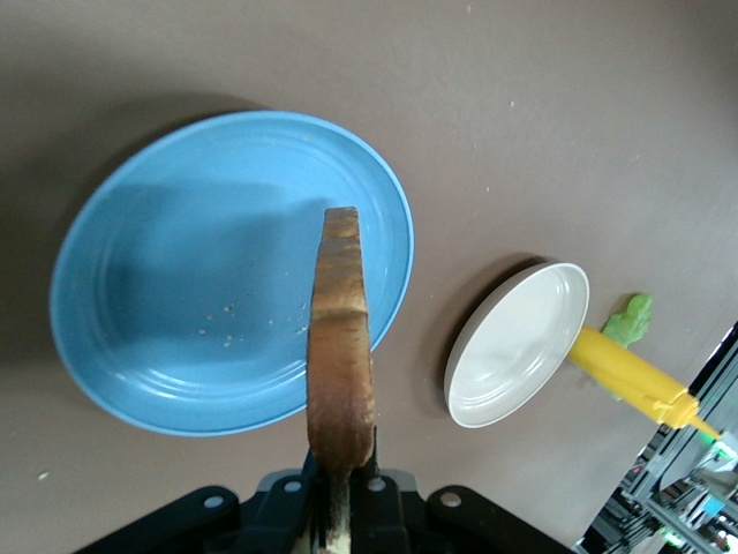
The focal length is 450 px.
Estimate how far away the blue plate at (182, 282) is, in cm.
23.5
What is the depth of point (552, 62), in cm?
33.0
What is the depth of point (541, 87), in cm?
33.5
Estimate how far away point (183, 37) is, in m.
0.20
